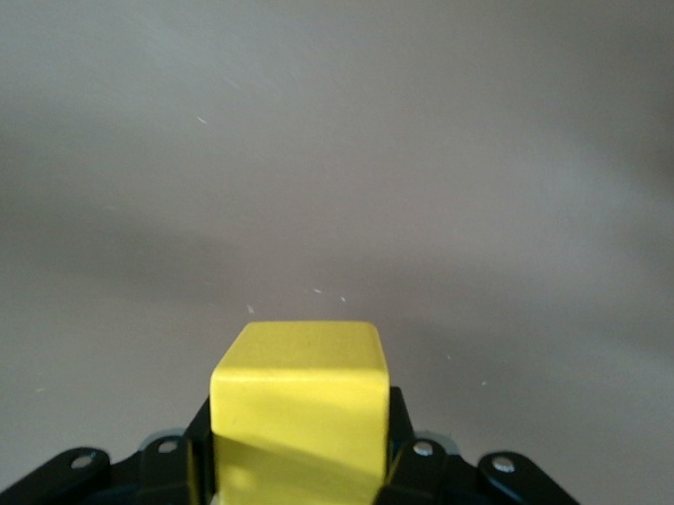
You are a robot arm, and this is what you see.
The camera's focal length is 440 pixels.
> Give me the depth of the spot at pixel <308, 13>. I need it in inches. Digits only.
12
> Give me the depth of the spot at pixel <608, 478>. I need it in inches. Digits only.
14
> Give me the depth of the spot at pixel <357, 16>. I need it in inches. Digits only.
12
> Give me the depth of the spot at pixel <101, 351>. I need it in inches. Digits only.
14
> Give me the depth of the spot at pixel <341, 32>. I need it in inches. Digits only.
12
